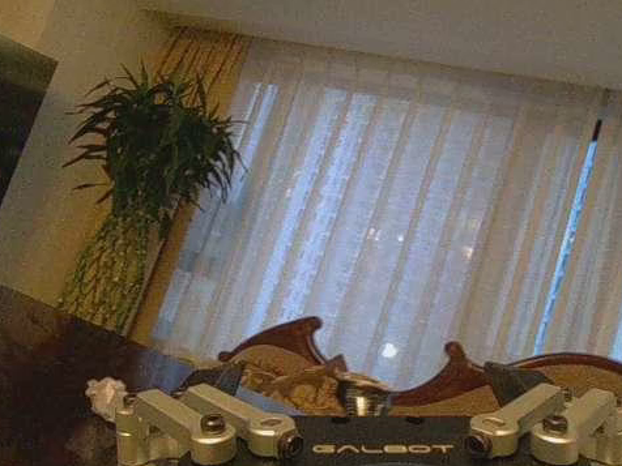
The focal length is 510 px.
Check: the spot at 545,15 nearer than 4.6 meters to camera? yes
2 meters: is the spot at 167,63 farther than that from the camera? yes
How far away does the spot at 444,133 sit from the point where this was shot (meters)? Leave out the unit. 2.68
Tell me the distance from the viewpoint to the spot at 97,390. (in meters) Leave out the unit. 0.43
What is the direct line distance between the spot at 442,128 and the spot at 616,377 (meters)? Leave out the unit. 1.54
